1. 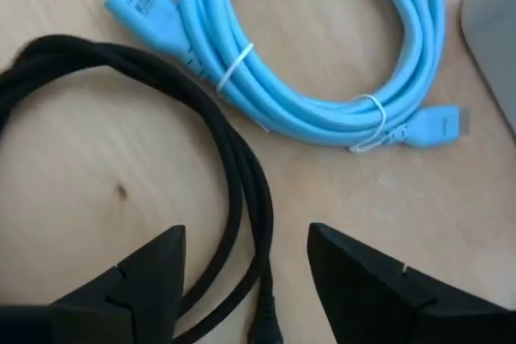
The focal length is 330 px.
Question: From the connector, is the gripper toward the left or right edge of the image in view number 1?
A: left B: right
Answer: A

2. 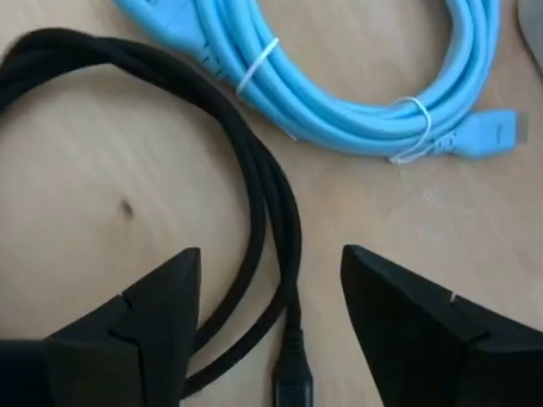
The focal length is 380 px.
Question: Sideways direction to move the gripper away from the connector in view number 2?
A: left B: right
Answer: A

